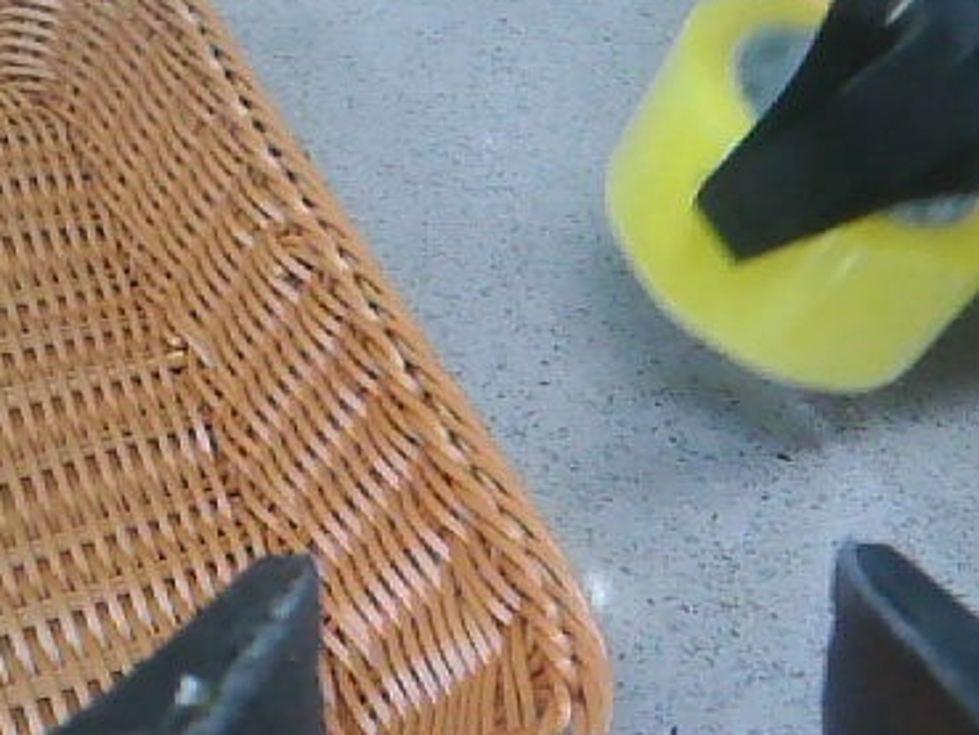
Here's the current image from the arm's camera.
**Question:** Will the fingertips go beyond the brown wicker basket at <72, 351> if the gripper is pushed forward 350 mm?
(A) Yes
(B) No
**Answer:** (A) Yes

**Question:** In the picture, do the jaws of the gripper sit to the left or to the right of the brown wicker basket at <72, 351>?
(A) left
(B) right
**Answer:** (B) right

